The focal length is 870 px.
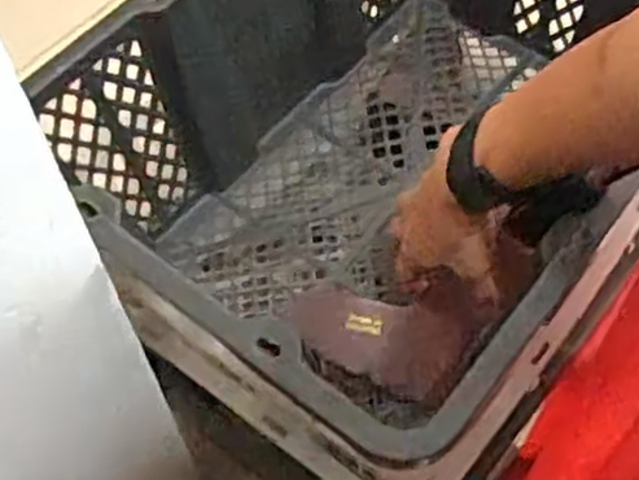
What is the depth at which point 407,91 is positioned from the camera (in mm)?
806

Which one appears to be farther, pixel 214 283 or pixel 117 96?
pixel 214 283

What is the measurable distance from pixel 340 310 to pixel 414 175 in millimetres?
158

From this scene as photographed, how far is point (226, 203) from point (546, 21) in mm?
343

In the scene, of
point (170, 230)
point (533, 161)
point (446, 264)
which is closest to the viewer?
point (533, 161)

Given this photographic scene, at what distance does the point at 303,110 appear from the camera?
80.6 cm

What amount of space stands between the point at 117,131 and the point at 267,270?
0.18 m

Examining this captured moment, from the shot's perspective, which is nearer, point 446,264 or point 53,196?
point 53,196

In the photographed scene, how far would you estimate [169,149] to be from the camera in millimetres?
708

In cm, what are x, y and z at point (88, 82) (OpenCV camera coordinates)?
(-15.8, -11.0, 61.5)

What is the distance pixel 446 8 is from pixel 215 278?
364 mm

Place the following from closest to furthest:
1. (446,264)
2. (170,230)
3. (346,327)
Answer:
(446,264) < (346,327) < (170,230)

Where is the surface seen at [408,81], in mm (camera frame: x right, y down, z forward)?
(85, -151, 814)

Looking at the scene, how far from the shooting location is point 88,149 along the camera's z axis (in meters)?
0.64

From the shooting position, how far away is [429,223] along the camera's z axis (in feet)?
1.90

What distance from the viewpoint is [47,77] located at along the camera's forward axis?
0.58m

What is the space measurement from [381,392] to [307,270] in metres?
0.14

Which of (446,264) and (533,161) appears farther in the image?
(446,264)

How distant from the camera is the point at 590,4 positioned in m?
0.76

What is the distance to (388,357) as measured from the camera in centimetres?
66.1

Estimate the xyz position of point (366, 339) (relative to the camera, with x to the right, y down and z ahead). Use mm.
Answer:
(36, 73, 657)

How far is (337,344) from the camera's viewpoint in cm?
65.8

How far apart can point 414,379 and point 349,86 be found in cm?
29.4
